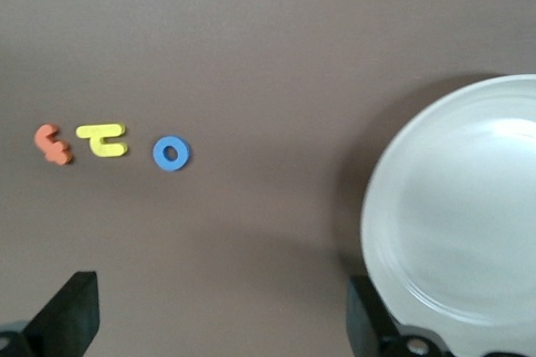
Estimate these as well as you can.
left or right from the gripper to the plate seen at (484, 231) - Right.
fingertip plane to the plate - 130mm.
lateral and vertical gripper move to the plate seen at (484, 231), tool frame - 173mm right, 28mm down.
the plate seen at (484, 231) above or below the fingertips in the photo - Above.
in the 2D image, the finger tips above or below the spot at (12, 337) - Above.
